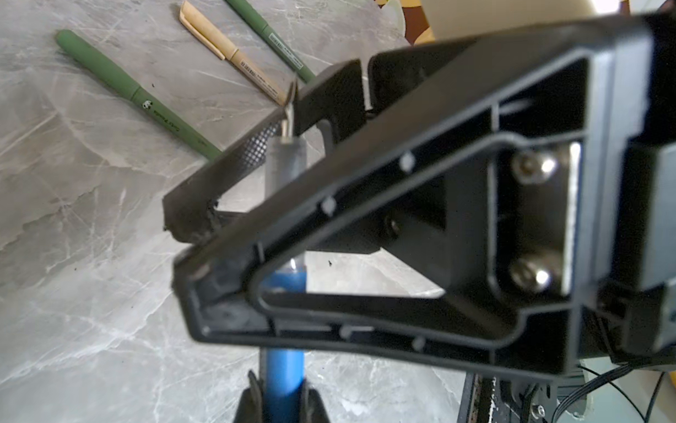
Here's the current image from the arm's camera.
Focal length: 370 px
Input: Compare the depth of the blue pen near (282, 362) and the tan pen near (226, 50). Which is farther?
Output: tan pen
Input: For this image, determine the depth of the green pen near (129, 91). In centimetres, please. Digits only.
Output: 23.7
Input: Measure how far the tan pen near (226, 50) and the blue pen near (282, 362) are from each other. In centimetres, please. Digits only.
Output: 29.2
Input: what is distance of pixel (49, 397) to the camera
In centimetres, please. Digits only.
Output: 16.1
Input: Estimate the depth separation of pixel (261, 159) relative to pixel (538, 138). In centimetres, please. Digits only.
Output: 4.4
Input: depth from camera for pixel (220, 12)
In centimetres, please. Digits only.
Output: 33.5
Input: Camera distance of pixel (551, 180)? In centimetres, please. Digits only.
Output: 7.4
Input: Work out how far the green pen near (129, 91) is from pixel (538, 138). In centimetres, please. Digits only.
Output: 25.4
